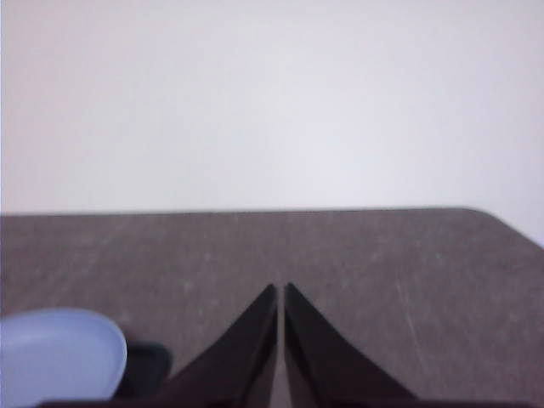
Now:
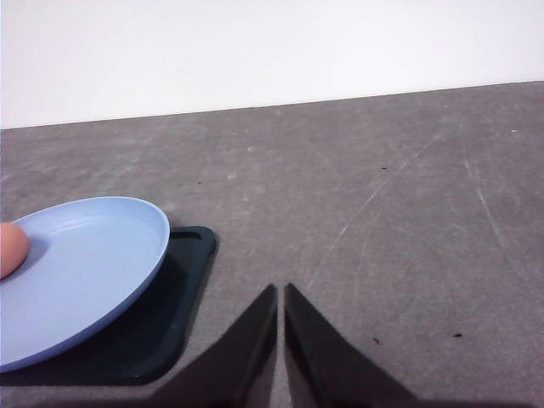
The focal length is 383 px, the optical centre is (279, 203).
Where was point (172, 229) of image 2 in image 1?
[129, 347]
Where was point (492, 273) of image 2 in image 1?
hidden
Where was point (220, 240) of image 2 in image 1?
[173, 358]
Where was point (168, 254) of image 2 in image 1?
[121, 374]
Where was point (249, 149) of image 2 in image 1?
[206, 257]
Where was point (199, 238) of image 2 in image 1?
[153, 358]
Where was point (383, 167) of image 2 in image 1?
[328, 285]
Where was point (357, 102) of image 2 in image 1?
[307, 214]
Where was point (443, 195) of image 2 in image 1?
[378, 318]
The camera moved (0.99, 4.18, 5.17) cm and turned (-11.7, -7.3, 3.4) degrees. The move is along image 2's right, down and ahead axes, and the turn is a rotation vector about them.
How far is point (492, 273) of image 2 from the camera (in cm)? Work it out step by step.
Match in image 1: hidden, so can't triangulate
Depth by eye ≈ 29.5 cm
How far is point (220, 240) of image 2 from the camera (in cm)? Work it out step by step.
Match in image 1: (173, 358)
Lens distortion: small
With the camera's turn undone = (173, 358) rotated by (11.7, 7.3, -3.4) degrees = (235, 274)
Disparity in y = 274 - 240 = 34 px
Pixels from centre = 274 - 203 = 71 px
Depth = (focal length * move down - pixels from centre * move ahead) / disparity = (383 * 4.18 - 71 * 5.17) / 34 = (1600.94 - 367.07) / 34 = 1233.87 / 34 = 36.3 cm
